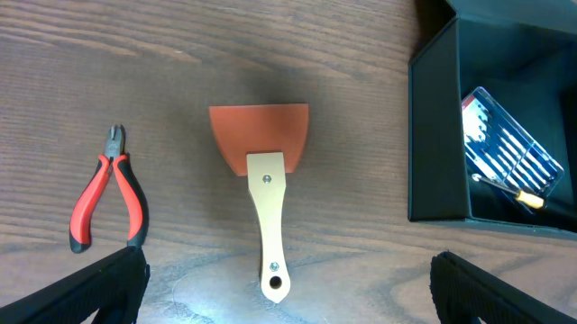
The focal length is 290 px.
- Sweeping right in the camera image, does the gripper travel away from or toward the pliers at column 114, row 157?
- away from
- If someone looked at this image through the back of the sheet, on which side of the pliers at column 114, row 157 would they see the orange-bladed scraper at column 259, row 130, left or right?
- left
